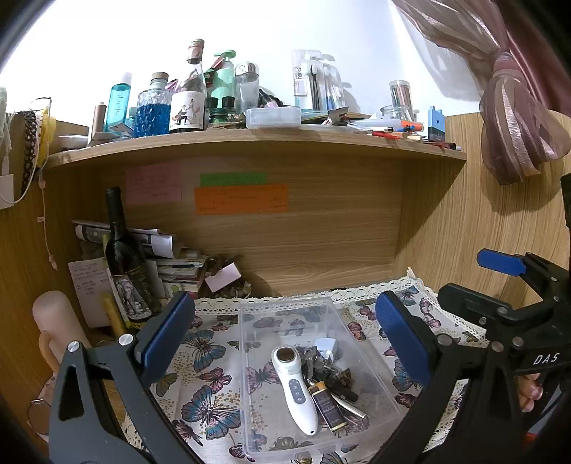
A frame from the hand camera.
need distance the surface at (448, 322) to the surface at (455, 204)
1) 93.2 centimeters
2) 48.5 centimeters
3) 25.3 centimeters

3)

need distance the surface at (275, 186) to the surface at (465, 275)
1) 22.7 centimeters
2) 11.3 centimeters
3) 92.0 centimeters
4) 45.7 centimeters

4)

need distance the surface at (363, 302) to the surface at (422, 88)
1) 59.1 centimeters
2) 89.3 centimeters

1)

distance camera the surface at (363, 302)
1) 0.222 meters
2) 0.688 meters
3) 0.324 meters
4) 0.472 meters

4)

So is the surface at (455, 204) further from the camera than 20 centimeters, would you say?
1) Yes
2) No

1)

